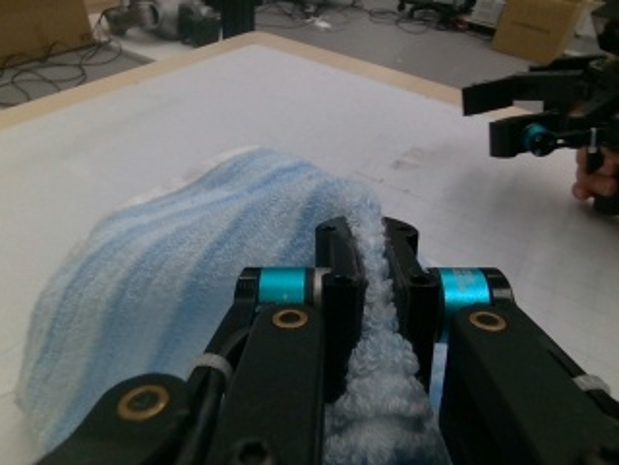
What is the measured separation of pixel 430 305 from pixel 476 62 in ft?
9.49

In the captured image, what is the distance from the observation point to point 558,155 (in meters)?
0.40

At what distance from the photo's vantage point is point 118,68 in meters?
2.04

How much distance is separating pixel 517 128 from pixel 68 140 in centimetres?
34.5

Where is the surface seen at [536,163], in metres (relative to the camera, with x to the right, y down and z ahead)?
(0.213, -0.064, 0.386)

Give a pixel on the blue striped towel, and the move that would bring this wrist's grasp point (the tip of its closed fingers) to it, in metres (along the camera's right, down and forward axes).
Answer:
(202, 252), offset (-0.044, -0.002, 0.010)

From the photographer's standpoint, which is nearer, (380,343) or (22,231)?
(380,343)

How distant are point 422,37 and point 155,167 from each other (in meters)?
3.00

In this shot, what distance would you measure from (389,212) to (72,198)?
0.743ft

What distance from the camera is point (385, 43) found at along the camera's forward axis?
271.9 cm

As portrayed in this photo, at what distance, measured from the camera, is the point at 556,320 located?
0.803 feet

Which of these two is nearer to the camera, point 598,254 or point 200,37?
point 598,254

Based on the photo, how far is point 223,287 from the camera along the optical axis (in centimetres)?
12.0

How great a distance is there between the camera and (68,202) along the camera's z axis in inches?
11.57

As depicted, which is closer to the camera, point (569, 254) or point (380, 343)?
point (380, 343)

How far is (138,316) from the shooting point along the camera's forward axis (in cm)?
12.1

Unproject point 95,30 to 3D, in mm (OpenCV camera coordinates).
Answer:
(-1136, -1077, 2253)

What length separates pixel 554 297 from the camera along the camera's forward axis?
0.850 ft
